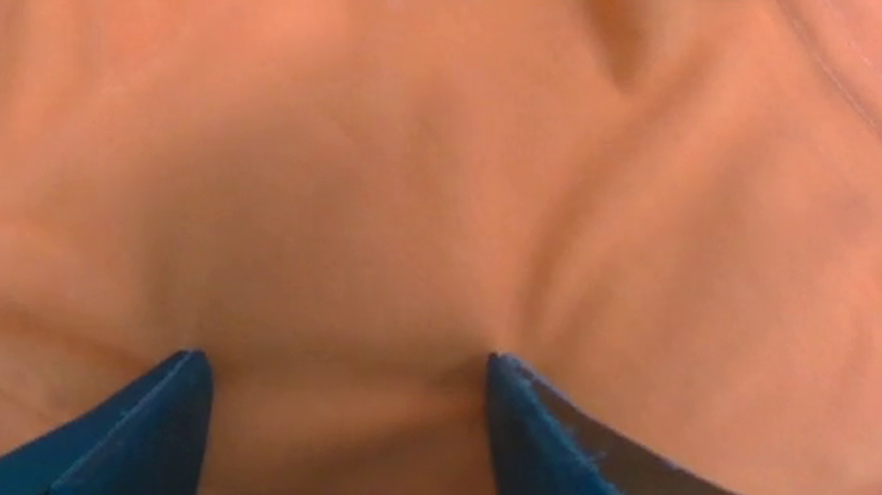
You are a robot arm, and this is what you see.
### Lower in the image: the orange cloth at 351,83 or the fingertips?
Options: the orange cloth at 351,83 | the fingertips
the fingertips

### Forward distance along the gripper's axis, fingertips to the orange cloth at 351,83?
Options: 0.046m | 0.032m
0.046m

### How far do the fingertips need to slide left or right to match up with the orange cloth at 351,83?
Right by 0.001m

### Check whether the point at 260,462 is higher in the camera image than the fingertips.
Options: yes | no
no

